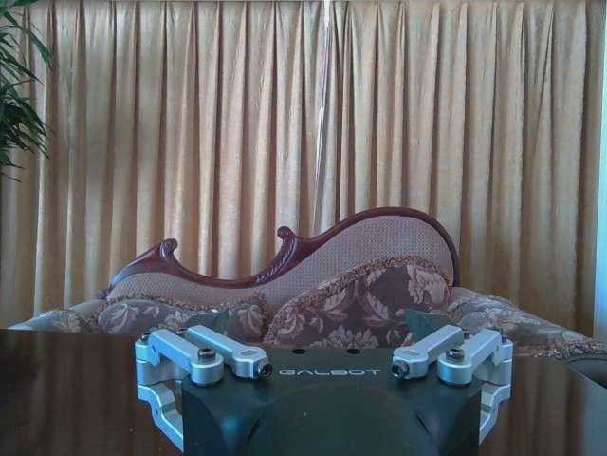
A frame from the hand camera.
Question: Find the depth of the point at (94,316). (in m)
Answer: 1.52m

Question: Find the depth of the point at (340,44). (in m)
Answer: 2.25m

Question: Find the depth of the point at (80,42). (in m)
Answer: 2.30m

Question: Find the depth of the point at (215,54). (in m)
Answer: 2.27m

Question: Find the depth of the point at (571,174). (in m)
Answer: 2.18m

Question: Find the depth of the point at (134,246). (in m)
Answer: 2.33m

